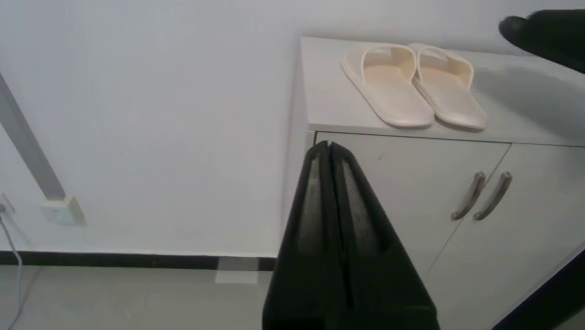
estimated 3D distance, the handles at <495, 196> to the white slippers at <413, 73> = 228 millimetres.
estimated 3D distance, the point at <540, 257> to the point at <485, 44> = 449 millimetres.
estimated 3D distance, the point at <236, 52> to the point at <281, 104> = 145 millimetres.
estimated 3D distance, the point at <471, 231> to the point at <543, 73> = 341 millimetres.
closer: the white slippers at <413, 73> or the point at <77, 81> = The white slippers at <413, 73>.
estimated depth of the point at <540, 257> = 615 millimetres.
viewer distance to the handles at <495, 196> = 490 millimetres.
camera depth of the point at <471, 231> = 560 millimetres.
